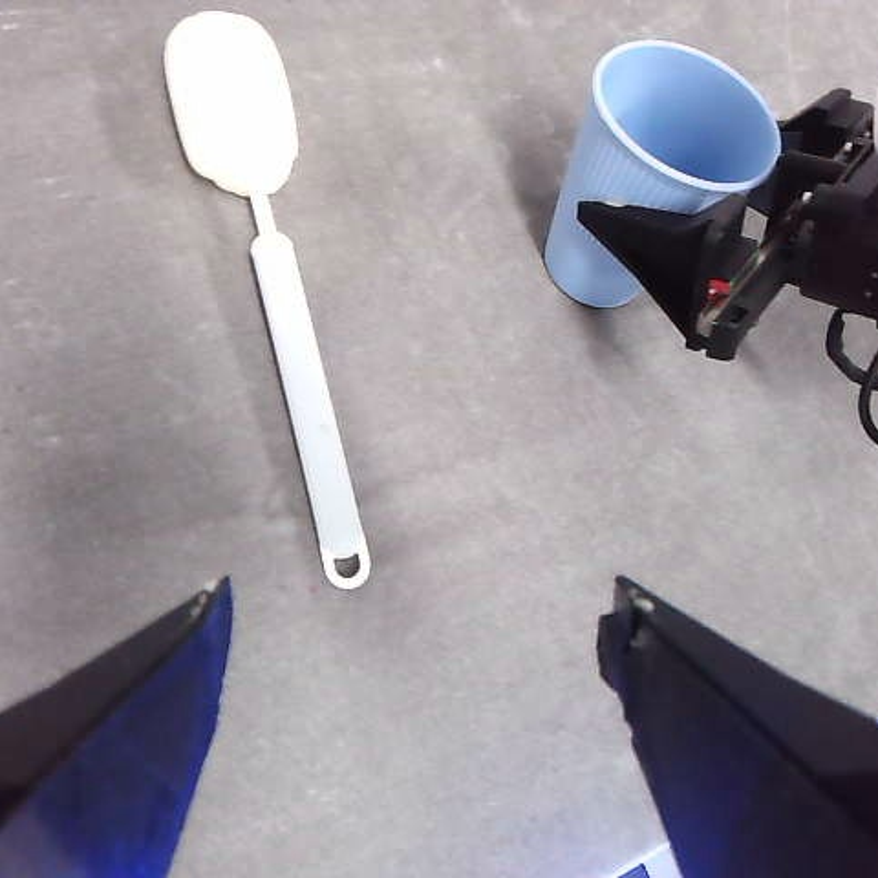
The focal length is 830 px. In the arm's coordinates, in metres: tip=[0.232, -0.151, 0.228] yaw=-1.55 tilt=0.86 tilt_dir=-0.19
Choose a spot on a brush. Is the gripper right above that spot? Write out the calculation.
Brush: pixel (300, 394)
Spot straight below the gripper: (286, 783)
Offset right in the picture ≈ -0.008 m
Offset up in the picture ≈ 0.154 m
Picture right, in the arm's axes = (cos(yaw), sin(yaw)) = (cos(-1.55), sin(-1.55)) = (0.021, -1.000)
Picture up, in the arm's axes = (-sin(yaw), cos(yaw)) = (1.000, 0.021)
Move = offset right · picture right + offset up · picture up = -0.008 · (0.021, -1.000) + 0.154 · (1.000, 0.021) = (0.154, 0.011) m
New position = tip + move = (0.232, -0.151) + (0.154, 0.011) = (0.386, -0.140) m
Distance to move = √(0.154² + 0.011²) = 0.154 m
Lined up (within 0.02 m)? 0.154 ≥ 0.02, so no
